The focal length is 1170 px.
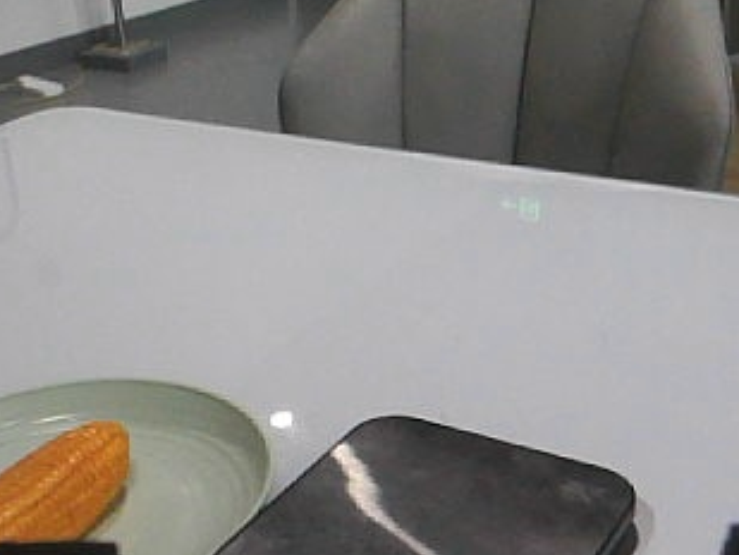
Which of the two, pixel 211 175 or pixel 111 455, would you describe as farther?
pixel 211 175

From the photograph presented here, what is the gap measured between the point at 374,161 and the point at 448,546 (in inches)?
23.67

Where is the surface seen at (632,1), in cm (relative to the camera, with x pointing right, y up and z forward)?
(26.2, 27.5, 117.6)

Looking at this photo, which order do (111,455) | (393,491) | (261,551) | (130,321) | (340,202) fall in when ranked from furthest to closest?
(340,202)
(130,321)
(111,455)
(393,491)
(261,551)

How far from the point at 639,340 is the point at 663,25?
0.536 metres

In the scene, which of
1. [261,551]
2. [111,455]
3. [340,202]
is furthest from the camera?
[340,202]

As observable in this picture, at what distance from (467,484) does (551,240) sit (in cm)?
37.1

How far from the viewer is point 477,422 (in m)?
0.620

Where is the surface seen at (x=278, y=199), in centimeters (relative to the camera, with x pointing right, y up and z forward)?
(-7.3, 6.3, 95.0)

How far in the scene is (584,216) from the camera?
880 millimetres

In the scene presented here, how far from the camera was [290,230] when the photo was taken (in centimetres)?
88.9

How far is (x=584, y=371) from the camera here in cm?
66.2

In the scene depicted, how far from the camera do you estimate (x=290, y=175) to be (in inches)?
39.52

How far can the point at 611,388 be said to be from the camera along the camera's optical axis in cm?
64.3

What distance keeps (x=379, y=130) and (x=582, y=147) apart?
223mm

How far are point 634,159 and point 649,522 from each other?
697mm

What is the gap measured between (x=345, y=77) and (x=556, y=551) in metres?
0.878

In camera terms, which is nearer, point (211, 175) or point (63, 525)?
point (63, 525)

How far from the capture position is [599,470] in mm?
501

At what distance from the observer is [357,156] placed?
1040 mm

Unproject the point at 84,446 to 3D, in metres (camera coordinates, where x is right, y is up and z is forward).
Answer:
(-0.129, -0.077, 0.538)

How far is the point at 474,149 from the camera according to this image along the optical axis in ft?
4.270
